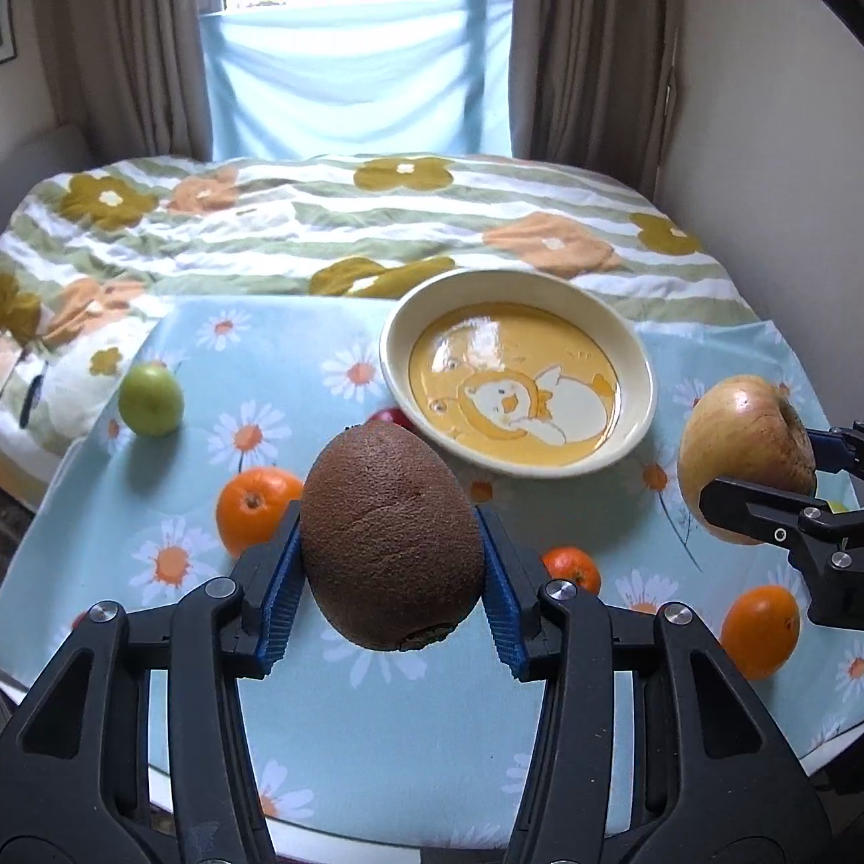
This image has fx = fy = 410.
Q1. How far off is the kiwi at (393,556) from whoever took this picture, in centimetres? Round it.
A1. The range from the camera to the kiwi at (393,556) is 9 cm.

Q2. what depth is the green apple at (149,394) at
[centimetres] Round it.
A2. In this image, the depth of the green apple at (149,394) is roughly 25 cm.

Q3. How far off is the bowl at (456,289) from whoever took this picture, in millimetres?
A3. Along the camera's viewing axis, the bowl at (456,289) is 330 mm out.

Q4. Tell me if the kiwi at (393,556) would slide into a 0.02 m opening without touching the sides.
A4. no

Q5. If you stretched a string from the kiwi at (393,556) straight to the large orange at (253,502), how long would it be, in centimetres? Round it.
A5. Between the kiwi at (393,556) and the large orange at (253,502), the distance is 13 cm.

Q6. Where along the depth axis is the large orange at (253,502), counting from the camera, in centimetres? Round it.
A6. The large orange at (253,502) appears at a camera distance of 20 cm.

